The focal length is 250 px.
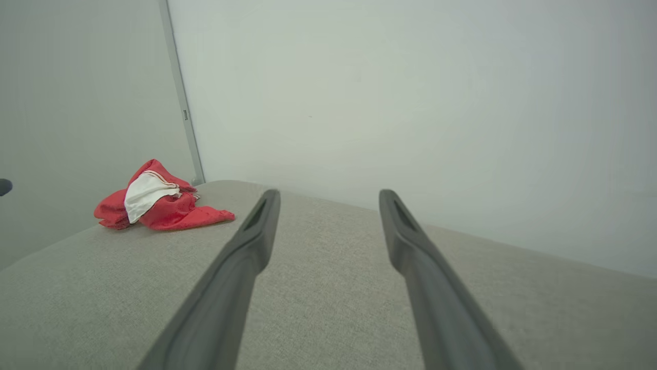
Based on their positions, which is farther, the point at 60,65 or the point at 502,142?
the point at 60,65

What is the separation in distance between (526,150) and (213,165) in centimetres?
99.4

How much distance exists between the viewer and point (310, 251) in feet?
1.19

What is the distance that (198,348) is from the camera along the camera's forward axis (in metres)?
0.05

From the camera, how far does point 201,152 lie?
40.22 inches

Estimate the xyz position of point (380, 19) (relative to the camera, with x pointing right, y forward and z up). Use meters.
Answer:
(0.113, 0.523, 0.343)

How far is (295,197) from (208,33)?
63.5cm

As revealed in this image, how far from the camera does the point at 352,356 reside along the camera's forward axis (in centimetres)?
22.2

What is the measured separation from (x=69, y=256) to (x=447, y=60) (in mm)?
749

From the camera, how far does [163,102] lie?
2.872ft

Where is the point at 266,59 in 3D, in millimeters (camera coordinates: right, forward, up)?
(-173, 703, 347)

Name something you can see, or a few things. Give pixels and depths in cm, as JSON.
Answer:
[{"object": "garment", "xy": [153, 203], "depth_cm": 40.9}]

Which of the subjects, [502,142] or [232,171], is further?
[232,171]

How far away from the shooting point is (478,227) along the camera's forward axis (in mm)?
549

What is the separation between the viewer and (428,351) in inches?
2.42

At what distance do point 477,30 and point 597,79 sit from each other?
20.9 cm

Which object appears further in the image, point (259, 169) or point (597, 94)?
point (259, 169)

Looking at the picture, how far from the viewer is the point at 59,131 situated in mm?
658
